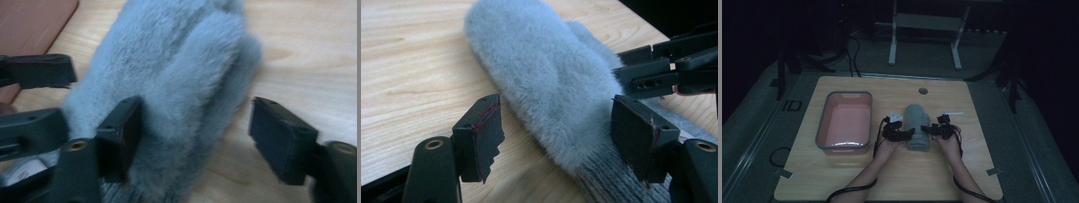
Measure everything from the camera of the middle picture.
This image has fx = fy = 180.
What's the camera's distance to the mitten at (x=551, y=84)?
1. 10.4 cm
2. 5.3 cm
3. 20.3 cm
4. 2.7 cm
1
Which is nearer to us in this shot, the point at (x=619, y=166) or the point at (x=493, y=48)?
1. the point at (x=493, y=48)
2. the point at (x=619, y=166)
2
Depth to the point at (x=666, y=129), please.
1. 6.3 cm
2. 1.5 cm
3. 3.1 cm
1
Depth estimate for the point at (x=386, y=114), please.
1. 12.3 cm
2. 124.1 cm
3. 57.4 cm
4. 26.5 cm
1
